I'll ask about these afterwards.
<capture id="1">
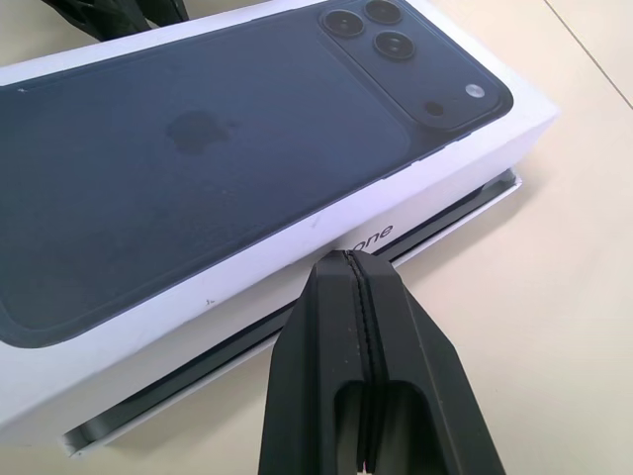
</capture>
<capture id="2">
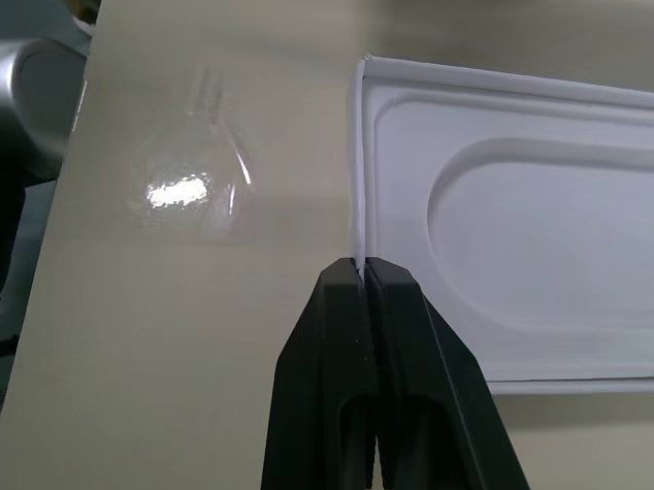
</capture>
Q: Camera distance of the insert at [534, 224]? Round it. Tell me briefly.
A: About 5in from the camera.
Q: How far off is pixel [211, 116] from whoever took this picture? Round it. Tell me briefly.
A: Around 6in.
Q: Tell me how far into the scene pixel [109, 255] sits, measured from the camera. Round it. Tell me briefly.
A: Roughly 5in from the viewpoint.
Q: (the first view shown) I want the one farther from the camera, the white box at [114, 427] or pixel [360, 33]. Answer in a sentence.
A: That would be pixel [360, 33].
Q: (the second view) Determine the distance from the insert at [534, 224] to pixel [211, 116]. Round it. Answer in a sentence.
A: The distance is about 5in.
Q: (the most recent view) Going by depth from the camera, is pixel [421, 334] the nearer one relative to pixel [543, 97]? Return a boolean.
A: true
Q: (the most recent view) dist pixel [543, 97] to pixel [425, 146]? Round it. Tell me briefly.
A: About 2in apart.
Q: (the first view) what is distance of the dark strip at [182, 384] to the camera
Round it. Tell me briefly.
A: Around 4in.
